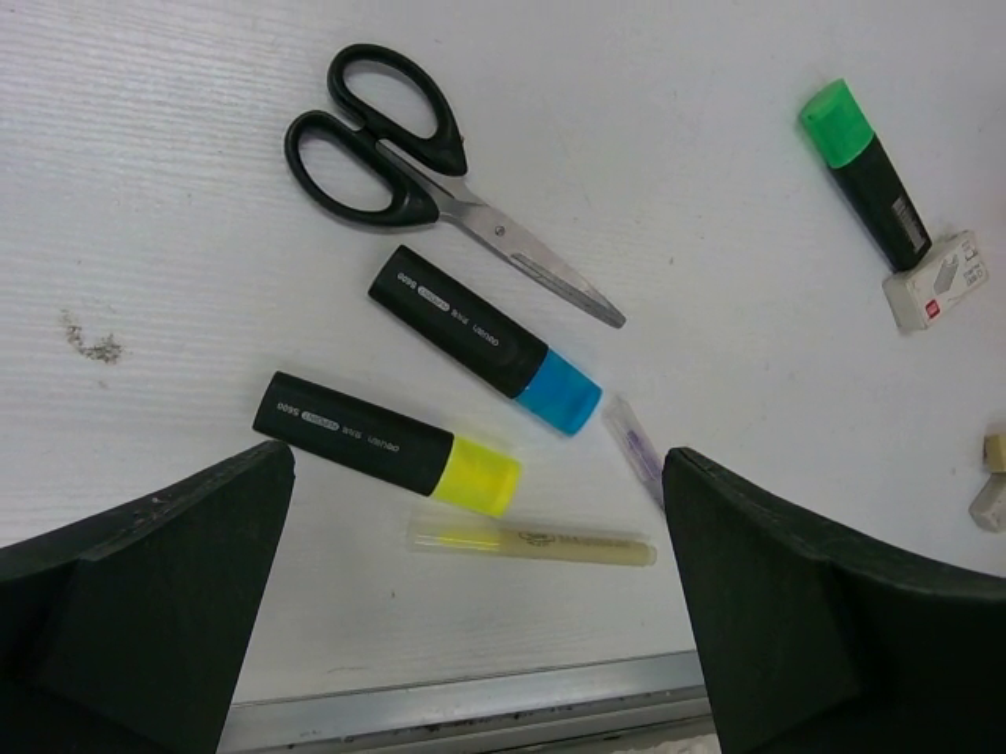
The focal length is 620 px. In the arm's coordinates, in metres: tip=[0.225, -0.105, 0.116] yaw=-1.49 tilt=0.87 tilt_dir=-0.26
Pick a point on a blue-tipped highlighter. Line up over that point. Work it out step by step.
Blue-tipped highlighter: pixel (420, 294)
Where the gripper would land: (393, 411)
Offset right in the image ≈ 0.011 m
Offset up in the image ≈ 0.045 m
Image right, in the arm's axes = (cos(yaw), sin(yaw)) = (cos(-1.49), sin(-1.49)) = (0.081, -0.997)
Image up, in the arm's axes = (-sin(yaw), cos(yaw)) = (0.997, 0.081)
Move = offset right × image right + offset up × image up = 0.011 × (0.081, -0.997) + 0.045 × (0.997, 0.081) = (0.046, -0.007) m
Target = tip + move = (0.225, -0.105) + (0.046, -0.007) = (0.271, -0.112) m
Length of the move = √(0.046² + (-0.007)²) = 0.047 m
Lined up before the move (within 0.02 m)? 0.047 ≥ 0.02, so no
